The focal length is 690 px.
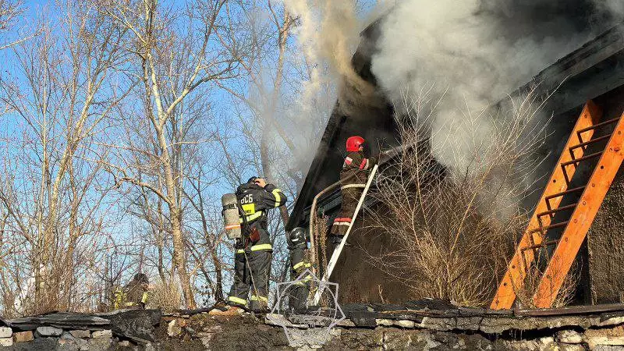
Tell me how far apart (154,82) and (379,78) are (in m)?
6.26

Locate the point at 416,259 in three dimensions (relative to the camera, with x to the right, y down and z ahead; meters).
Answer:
(1.08, 0.87, 7.15)

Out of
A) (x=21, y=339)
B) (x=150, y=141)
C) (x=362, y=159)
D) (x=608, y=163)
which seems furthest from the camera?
(x=150, y=141)

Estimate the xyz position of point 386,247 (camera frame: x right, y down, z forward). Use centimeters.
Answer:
(102, 99, 951)

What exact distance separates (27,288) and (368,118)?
639 centimetres

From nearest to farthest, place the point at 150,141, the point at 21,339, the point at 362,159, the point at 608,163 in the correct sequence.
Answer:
1. the point at 21,339
2. the point at 608,163
3. the point at 362,159
4. the point at 150,141

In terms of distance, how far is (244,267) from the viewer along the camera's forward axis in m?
8.17

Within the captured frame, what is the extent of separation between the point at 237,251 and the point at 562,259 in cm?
371

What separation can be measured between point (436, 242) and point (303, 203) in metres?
5.76

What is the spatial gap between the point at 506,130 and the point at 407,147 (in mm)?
1145

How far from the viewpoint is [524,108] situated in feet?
25.0

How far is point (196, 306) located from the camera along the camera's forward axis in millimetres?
10023

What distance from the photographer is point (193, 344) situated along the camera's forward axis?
5461mm

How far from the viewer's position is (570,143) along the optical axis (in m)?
6.88

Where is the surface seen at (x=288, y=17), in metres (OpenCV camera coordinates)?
(-0.65, -4.29, 18.75)

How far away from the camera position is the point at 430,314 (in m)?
5.59

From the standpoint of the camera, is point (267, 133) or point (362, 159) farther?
point (267, 133)

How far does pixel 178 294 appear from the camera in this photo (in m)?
7.99

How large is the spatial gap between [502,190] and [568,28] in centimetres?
233

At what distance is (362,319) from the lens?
5.59m

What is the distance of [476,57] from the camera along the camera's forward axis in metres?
9.02

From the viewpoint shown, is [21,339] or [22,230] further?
[22,230]

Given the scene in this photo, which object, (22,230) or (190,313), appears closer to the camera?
(190,313)
